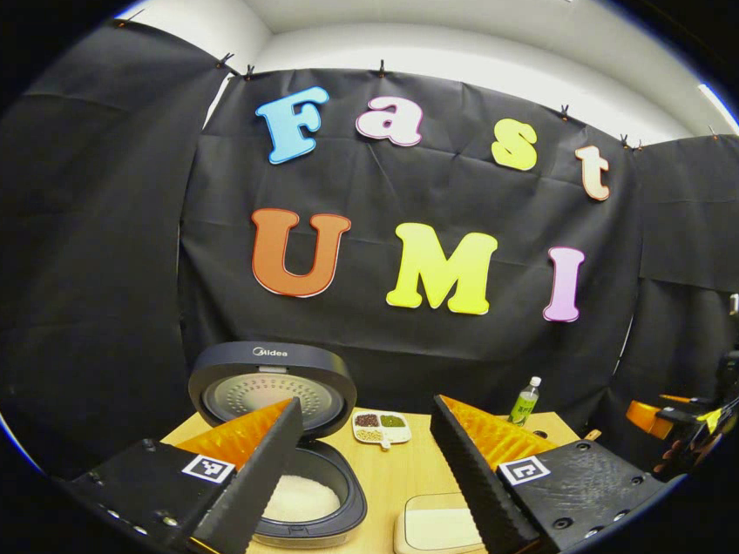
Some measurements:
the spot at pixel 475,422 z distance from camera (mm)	105
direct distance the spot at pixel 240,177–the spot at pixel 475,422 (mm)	974
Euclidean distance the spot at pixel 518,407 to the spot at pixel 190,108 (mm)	1500
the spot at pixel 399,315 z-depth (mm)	857
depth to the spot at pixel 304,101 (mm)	785
